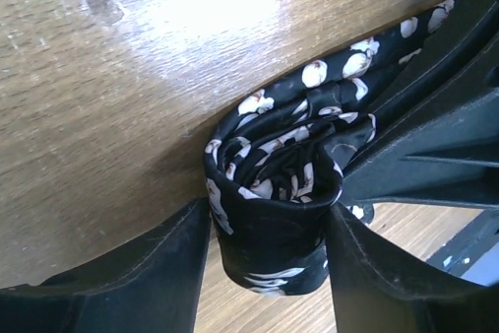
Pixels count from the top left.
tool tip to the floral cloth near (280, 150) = 0.022m
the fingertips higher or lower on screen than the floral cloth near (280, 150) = lower
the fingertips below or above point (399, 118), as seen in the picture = below
